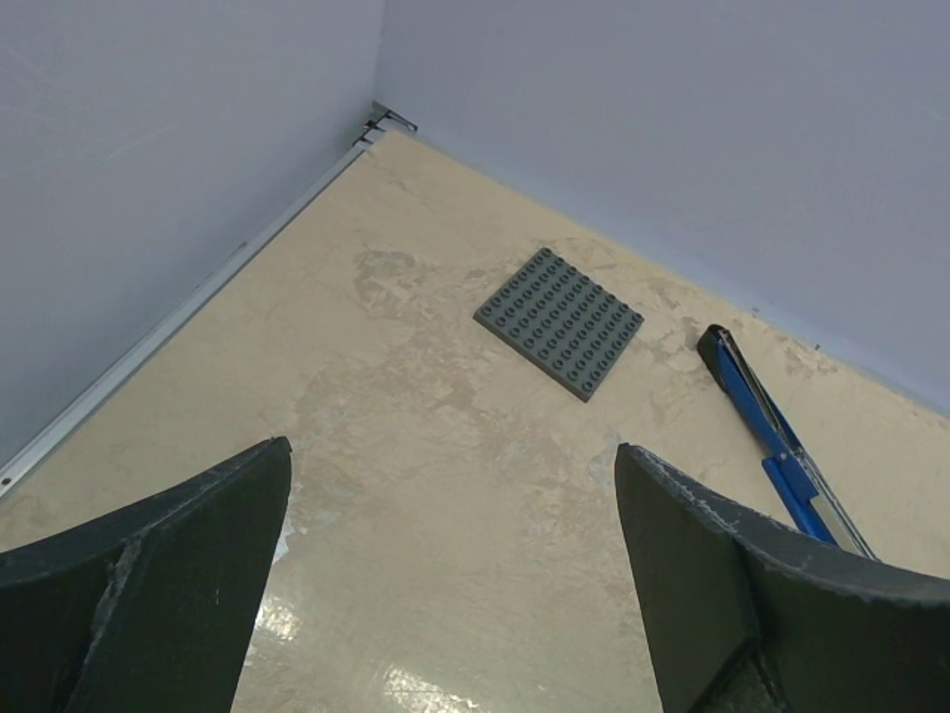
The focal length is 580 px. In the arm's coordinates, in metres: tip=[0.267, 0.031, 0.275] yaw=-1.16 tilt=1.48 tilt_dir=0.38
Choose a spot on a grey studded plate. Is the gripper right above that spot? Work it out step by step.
Grey studded plate: at (549, 312)
Spot straight below the gripper: (354, 645)
Gap right in the picture ~ 0.145 m
Gap up in the picture ~ 0.290 m
Picture right, in the arm's axes = (cos(yaw), sin(yaw)) = (cos(-1.16), sin(-1.16)) = (0.399, -0.917)
Picture up, in the arm's axes = (-sin(yaw), cos(yaw)) = (0.917, 0.399)
Move = gap right * picture right + gap up * picture up = 0.145 * (0.399, -0.917) + 0.290 * (0.917, 0.399) = (0.324, -0.017) m
New position = tip + move = (0.267, 0.031) + (0.324, -0.017) = (0.591, 0.014) m
Length of the move = sqrt(0.324**2 + (-0.017)**2) = 0.324 m
Lined up (within 0.02 m)? 0.324 >= 0.02, so no
